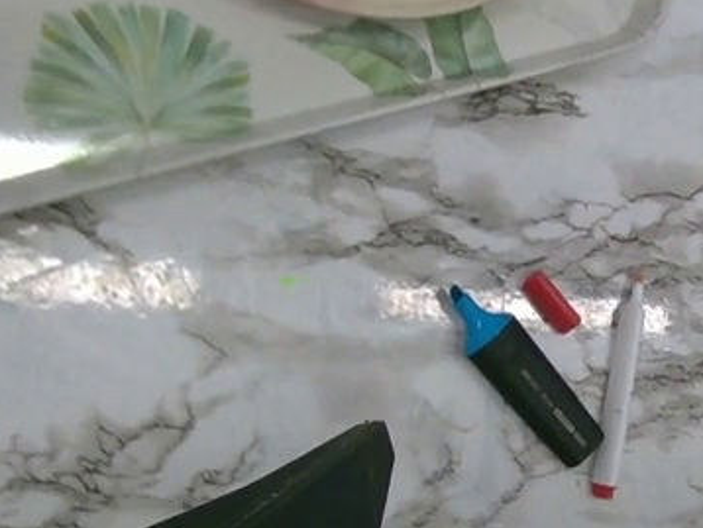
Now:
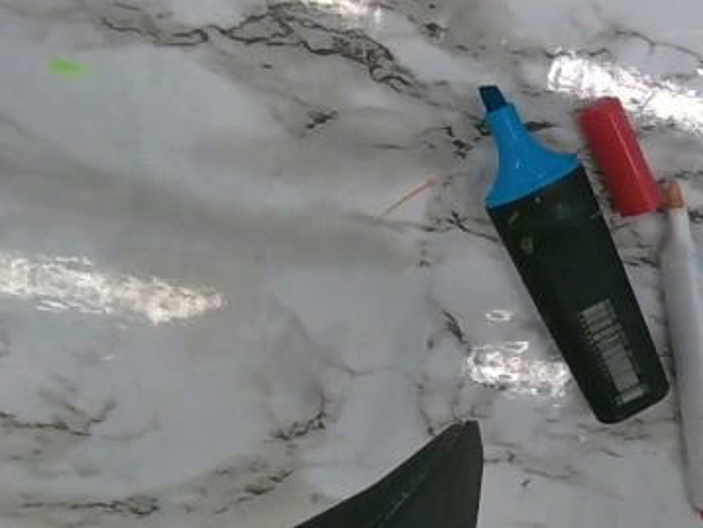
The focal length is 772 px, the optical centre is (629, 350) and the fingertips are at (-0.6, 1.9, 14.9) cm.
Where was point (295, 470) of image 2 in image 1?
[440, 504]
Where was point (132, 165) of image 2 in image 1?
[326, 328]
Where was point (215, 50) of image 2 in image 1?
[364, 254]
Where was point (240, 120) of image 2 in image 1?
[381, 290]
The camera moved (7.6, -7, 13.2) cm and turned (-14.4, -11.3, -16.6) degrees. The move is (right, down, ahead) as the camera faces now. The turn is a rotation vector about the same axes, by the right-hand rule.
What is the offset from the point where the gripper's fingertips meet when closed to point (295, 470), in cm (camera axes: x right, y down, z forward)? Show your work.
Match in image 1: (440, 504)
Lens distortion: small
Corrected for the turn = (440, 504) rotated by (14.4, 11.3, 16.6) degrees = (589, 272)
Shift in x = 589 - 295 = 294 px
Pixels from centre = 589 - 629 = -40 px
Depth = (focal length · move right - pixels from centre · move ahead) / shift = (772 · 7.6 - (-40) · 13.2) / 294 = (5867.2 - (-528)) / 294 = 6395.2 / 294 = 21.8 cm
Right of the camera = (x - centre x) · depth / focal length = (295 - 629) · 21.8 / 772 = -9.4 cm
Down from the camera = (y - centre y) · depth / focal length = (470 - 350) · 21.8 / 772 = 3.4 cm
Offset = (right, down, depth) - fingertips = (-9.4, 3.4, 21.8) - (-0.6, 1.9, 14.9) = (-8.8, 1.5, 6.9) cm
Would the fingertips close on that exact spot? no
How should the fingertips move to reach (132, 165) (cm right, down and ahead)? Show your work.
Match in image 1: (326, 328)
Lens distortion: small
Corrected for the turn = (326, 328) rotated by (14.4, 11.3, 16.6) degrees = (526, 72)
Shift in x = 526 - 132 = 394 px
Pixels from centre = 526 - 629 = -103 px
Depth = (focal length · move right - pixels from centre · move ahead) / shift = (772 · 7.6 - (-103) · 13.2) / 394 = (5867.2 - (-1359.6)) / 394 = 7226.8 / 394 = 18.3 cm
Right of the camera ≈ -11.9 cm
Down from the camera ≈ -4.5 cm
Offset = (right, down, depth) - fingertips = (-11.9, -4.5, 18.3) - (-0.6, 1.9, 14.9) = (-11.3, -6.4, 3.4) cm
Would the fingertips close on that exact spot? no
